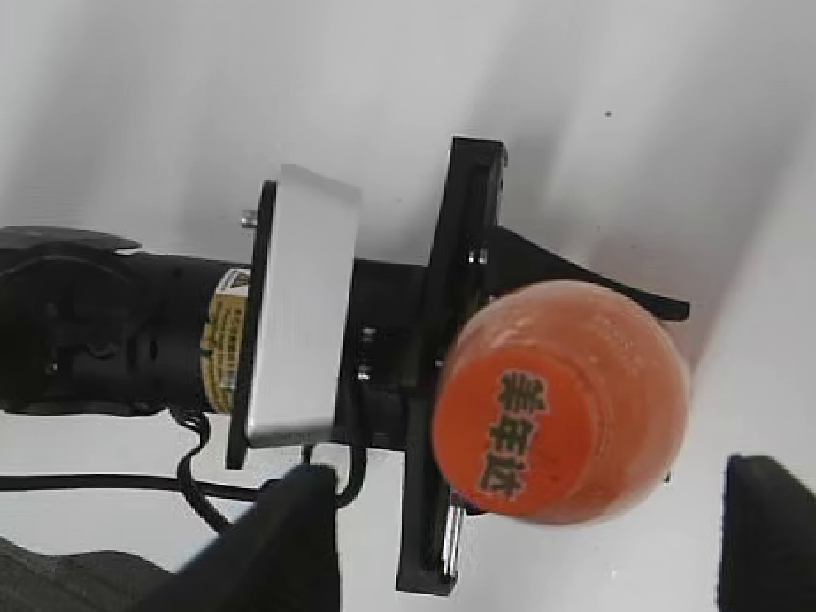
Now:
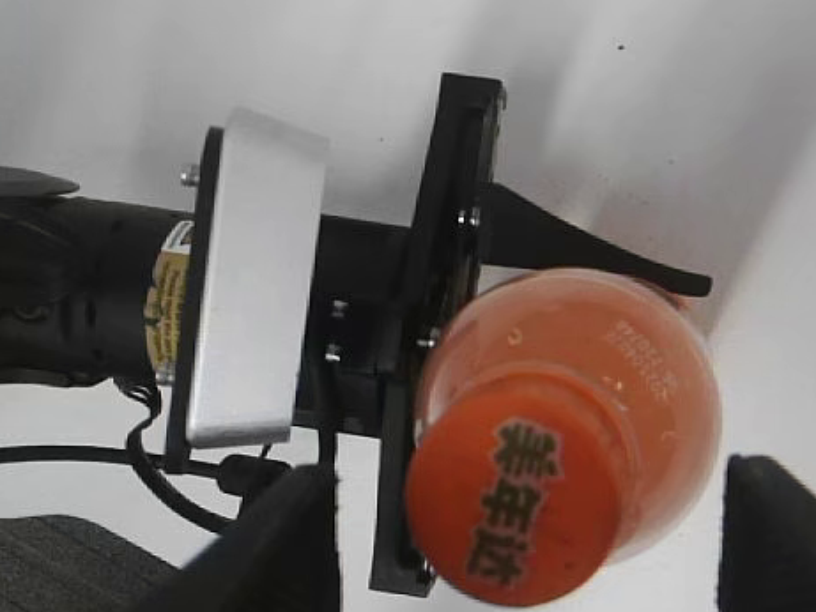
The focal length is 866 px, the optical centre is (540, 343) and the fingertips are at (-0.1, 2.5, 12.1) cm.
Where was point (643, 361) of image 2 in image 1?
[617, 344]
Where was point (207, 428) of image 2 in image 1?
[263, 426]
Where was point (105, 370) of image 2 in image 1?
[163, 400]
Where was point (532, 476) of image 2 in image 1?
[526, 411]
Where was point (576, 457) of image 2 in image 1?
[559, 397]
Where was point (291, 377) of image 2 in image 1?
[333, 380]
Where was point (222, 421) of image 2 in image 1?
[275, 420]
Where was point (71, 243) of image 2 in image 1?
[140, 285]
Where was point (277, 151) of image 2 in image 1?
[320, 198]
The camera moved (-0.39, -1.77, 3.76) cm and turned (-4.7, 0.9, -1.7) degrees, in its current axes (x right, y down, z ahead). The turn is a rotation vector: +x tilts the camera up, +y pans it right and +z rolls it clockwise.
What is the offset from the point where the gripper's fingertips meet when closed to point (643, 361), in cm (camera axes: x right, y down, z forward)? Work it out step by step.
In image 1: (617, 344)
Lens distortion: small
Without the rotation = (617, 344) rotated by (4.7, -0.9, 1.7) degrees = (605, 275)
Disparity in y = 275 - 361 = -86 px
Pixels from centre = 275 - 343 = -68 px
Depth = (focal length * move down - pixels from centre * move ahead) / disparity = (866 * (-1.77) - (-68) * 3.76) / (-86) = (-1532.82 - (-255.68)) / (-86) = -1277.14 / (-86) = 14.9 cm
Right of the camera = (x - centre x) * depth / focal length = (643 - 540) * 14.9 / 866 = 1.8 cm
Down from the camera = (y - centre y) * depth / focal length = (361 - 343) * 14.9 / 866 = 0.3 cm
Offset = (right, down, depth) - fingertips = (1.8, 0.3, 14.9) - (-0.1, 2.5, 12.1) = (1.9, -2.2, 2.8) cm
Between the fingers? no
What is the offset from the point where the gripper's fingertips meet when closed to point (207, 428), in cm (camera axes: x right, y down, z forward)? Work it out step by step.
In image 1: (263, 426)
Lens distortion: small
Without the rotation = (263, 426) rotated by (4.7, -0.9, 1.7) degrees = (248, 347)
Disparity in y = 347 - 428 = -81 px
Pixels from centre = 347 - 343 = 4 px
Depth = (focal length * move down - pixels from centre * move ahead) / disparity = (866 * (-1.77) - 4 * 3.76) / (-81) = (-1532.82 - 15.04) / (-81) = -1547.86 / (-81) = 19.1 cm
Right of the camera = (x - centre x) * depth / focal length = (207 - 540) * 19.1 / 866 = -7.3 cm
Down from the camera = (y - centre y) * depth / focal length = (428 - 343) * 19.1 / 866 = 1.9 cm
Offset = (right, down, depth) - fingertips = (-7.3, 1.9, 19.1) - (-0.1, 2.5, 12.1) = (-7.2, -0.6, 7.0) cm
Between the fingers? no
